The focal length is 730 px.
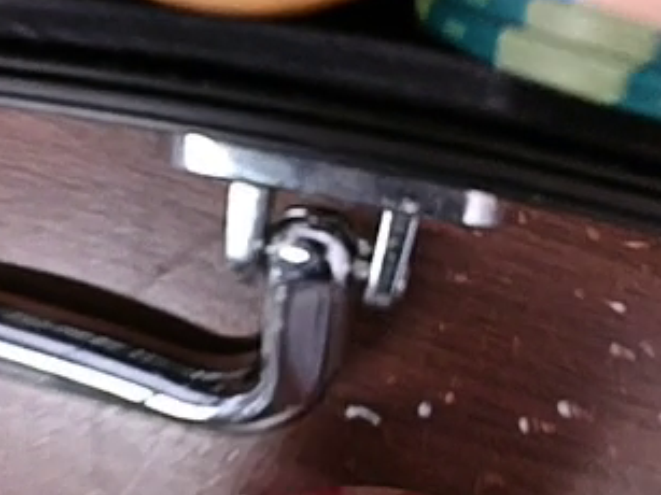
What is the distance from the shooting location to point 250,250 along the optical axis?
2.97 inches

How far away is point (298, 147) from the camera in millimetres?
64

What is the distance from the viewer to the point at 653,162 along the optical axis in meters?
0.062

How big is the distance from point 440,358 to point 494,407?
0.036 feet

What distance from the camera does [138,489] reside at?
0.106m

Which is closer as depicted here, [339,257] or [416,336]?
[339,257]

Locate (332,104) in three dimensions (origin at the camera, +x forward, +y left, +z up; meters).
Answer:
(0.063, 0.000, 0.012)

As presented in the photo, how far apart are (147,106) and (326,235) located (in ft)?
0.070

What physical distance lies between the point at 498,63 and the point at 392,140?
11 millimetres

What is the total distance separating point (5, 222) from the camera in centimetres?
10.1

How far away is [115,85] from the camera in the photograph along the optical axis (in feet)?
0.210

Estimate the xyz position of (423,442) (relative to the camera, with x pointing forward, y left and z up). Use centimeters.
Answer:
(10.2, -1.3, -2.8)

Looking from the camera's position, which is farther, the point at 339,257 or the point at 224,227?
the point at 224,227

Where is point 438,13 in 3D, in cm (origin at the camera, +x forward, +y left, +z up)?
(6.1, -0.9, 2.0)

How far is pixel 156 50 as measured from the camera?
0.059 m

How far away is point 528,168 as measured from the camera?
6.2 centimetres

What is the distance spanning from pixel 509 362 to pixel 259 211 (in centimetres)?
4.6

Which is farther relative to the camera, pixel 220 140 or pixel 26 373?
pixel 26 373

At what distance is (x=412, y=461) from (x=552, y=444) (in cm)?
2.1

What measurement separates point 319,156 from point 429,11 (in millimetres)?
16

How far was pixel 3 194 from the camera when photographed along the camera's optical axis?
0.331ft
